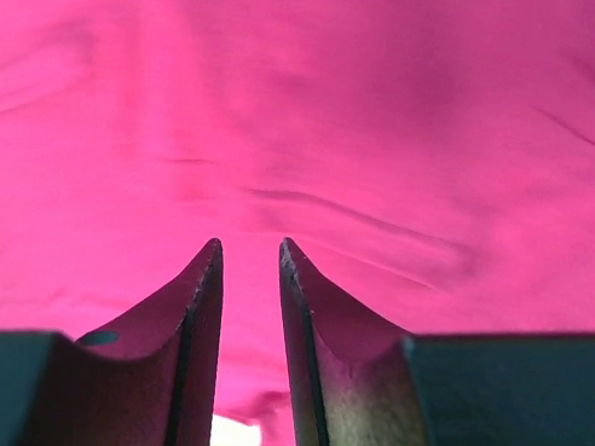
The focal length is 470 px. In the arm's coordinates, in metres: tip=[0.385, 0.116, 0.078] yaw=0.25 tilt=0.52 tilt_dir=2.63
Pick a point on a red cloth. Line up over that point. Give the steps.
Red cloth: pixel (398, 82)
Going straight down, the gripper lands at: (304, 169)
Error right in the picture ≈ 0.032 m
Error up in the picture ≈ 0.041 m
Picture right, in the arm's axes = (cos(yaw), sin(yaw)) = (cos(0.25), sin(0.25)) = (0.969, 0.247)
Picture up, in the arm's axes = (-sin(yaw), cos(yaw)) = (-0.247, 0.969)
Move = error right × picture right + error up × picture up = 0.032 × (0.969, 0.247) + 0.041 × (-0.247, 0.969) = (0.021, 0.048) m
Goal = tip + move = (0.385, 0.116) + (0.021, 0.048) = (0.406, 0.164) m
Length of the move = √(0.021² + 0.048²) = 0.052 m
Already lined up (within 0.02 m)? 0.052 ≥ 0.02, so no
